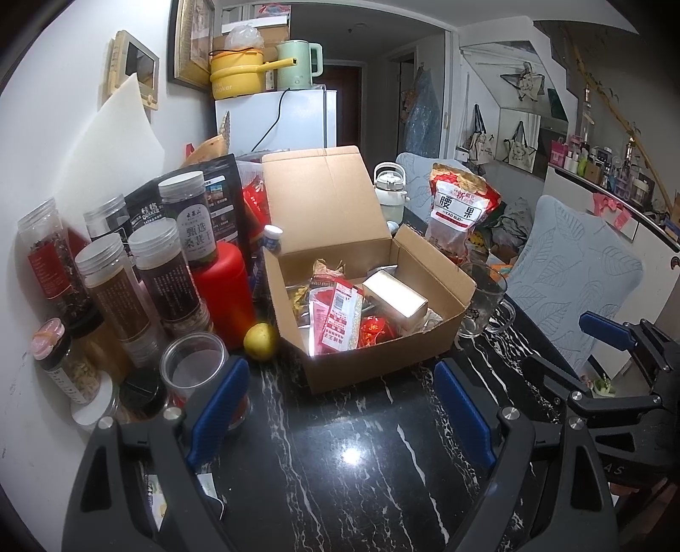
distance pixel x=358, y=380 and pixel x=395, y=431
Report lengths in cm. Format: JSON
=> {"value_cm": 8.8}
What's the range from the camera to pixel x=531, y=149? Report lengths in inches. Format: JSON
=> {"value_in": 71.3}
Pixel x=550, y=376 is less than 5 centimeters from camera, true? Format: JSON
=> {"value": false}
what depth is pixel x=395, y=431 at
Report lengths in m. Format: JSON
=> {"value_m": 0.288}
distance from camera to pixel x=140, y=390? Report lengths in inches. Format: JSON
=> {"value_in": 7.9}
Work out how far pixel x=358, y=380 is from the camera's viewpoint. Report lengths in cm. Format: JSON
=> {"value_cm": 34.2}
